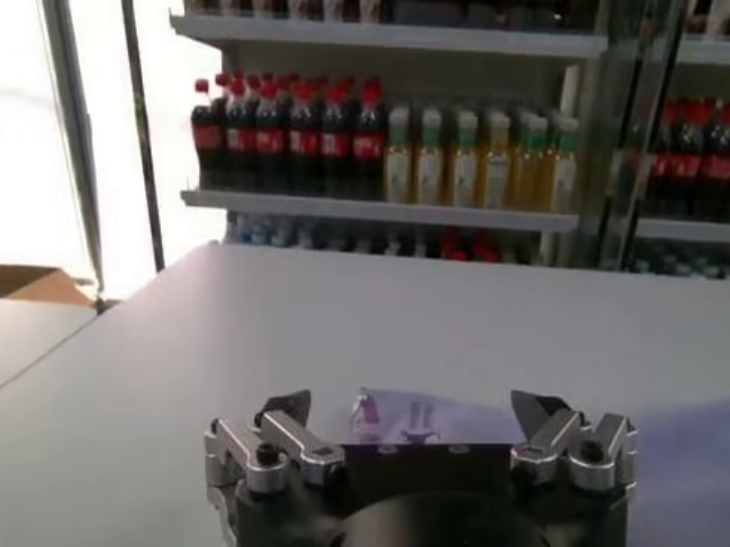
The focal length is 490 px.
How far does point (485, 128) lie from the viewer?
1072mm

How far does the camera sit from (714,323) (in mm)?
458

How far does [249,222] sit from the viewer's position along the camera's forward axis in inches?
54.79

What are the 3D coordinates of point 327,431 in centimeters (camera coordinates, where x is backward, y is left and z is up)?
(-30.9, 2.3, -10.0)

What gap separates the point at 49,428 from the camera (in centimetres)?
30.5

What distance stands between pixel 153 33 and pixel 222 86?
60.5 centimetres

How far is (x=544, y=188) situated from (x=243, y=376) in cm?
89.9

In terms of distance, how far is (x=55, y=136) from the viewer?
1837mm

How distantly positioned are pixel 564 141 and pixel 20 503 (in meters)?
1.058

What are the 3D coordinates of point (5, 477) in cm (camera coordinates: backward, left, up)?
(-26.9, 19.5, -11.1)

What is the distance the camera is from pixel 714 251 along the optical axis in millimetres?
1282

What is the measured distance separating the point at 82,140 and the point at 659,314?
194.6 cm

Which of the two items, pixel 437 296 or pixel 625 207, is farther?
pixel 625 207

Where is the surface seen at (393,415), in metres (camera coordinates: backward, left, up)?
(-0.323, -0.019, -0.094)

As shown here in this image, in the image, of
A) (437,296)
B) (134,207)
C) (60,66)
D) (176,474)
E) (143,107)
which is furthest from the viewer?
(134,207)

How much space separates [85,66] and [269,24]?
108.6cm

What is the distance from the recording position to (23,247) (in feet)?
6.690

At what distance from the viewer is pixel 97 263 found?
6.614ft

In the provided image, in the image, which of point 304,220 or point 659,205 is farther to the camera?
point 304,220

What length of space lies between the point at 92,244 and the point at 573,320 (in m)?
1.989

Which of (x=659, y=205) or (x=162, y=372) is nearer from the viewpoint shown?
(x=162, y=372)

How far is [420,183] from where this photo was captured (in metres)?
1.086

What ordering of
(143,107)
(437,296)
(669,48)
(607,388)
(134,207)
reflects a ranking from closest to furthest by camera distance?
(607,388) < (437,296) < (669,48) < (143,107) < (134,207)
